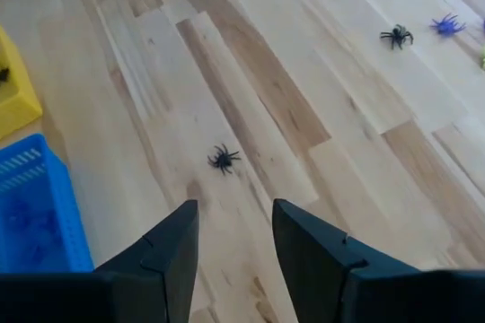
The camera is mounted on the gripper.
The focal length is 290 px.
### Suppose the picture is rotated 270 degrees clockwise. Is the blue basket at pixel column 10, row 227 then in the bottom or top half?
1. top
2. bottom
2

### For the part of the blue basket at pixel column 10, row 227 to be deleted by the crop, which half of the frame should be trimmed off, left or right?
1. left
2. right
1

